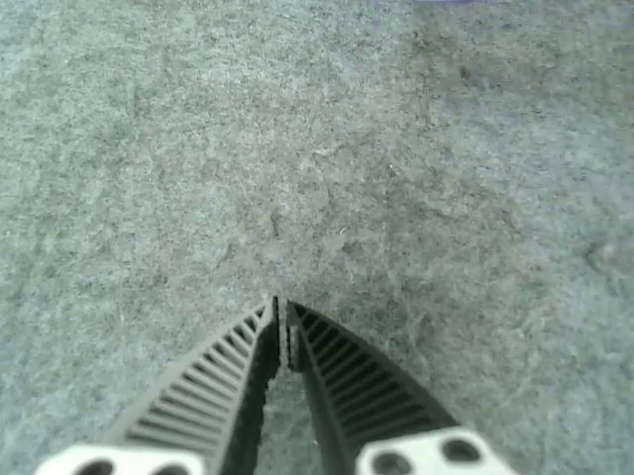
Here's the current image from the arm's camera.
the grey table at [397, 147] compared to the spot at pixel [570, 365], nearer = spot at pixel [570, 365]
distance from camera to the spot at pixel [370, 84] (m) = 0.20
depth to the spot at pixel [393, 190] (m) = 0.18
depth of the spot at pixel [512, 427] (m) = 0.16
